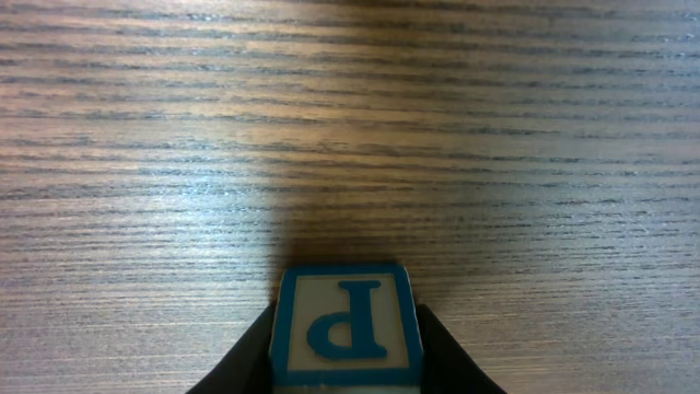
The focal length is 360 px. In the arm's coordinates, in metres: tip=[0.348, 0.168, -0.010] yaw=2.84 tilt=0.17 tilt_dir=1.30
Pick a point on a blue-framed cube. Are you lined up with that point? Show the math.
Blue-framed cube: pixel (346, 338)
Where the gripper would land: (347, 311)
Gap right in the picture ≈ 0.000 m
Gap up in the picture ≈ 0.018 m (measured in the arm's xy plane; from this camera angle, the point appears below the landing spot)
Picture right, in the arm's axes = (cos(yaw), sin(yaw)) = (cos(2.84), sin(2.84)) = (-0.955, 0.297)
Picture up, in the arm's axes = (-sin(yaw), cos(yaw)) = (-0.297, -0.955)
Move = gap right × picture right + gap up × picture up = 0.000 × (-0.955, 0.297) + 0.018 × (-0.297, -0.955) = (-0.005, -0.017) m
Goal = tip + move = (0.348, 0.168) + (-0.005, -0.017) = (0.343, 0.151) m
Length of the move = √((-0.005)² + (-0.017)²) = 0.018 m
Lined up (within 0.02 m)? 0.018 < 0.02, so yes
